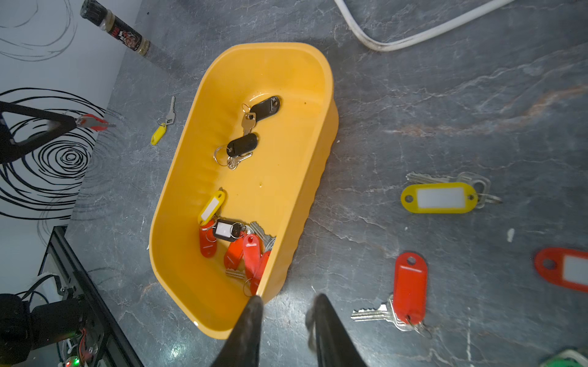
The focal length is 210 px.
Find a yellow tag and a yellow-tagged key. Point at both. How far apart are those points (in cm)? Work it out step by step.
Yellow tag: pixel (162, 129), depth ≈ 37.7 cm
Yellow-tagged key: pixel (452, 198), depth ≈ 15.6 cm
Gap across the image ≈ 37.0 cm
Depth gap = 37.7 - 15.6 = 22.1 cm
Distance = sqrt(gap across the image^2 + depth gap^2) = sqrt(37.0^2 + 22.1^2) = 43.1 cm
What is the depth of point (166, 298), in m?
0.298
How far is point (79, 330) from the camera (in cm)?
36.9
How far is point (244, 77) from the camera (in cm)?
23.9
